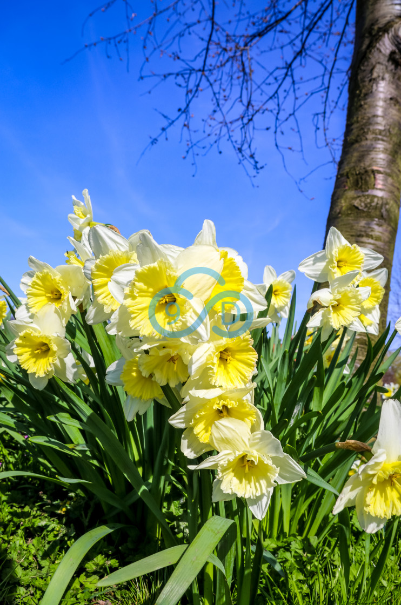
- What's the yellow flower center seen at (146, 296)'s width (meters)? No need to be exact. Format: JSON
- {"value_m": 0.05}
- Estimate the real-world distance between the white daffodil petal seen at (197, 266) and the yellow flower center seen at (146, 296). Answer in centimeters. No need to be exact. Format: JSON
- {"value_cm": 4}
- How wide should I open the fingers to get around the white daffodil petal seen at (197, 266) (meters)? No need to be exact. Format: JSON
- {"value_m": 0.03}
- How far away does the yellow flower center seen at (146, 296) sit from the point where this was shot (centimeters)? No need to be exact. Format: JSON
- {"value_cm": 32}
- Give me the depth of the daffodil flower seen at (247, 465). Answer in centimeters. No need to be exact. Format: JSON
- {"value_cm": 35}
